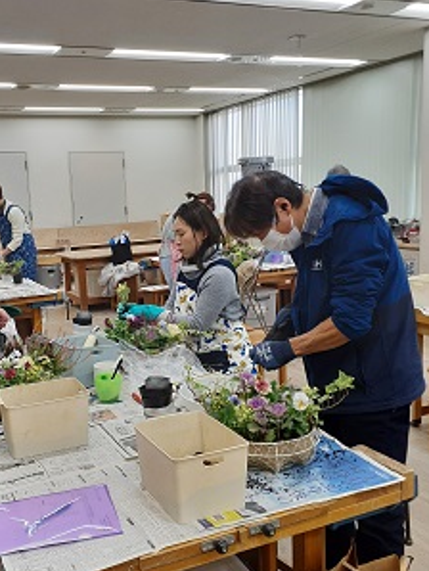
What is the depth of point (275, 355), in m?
1.613
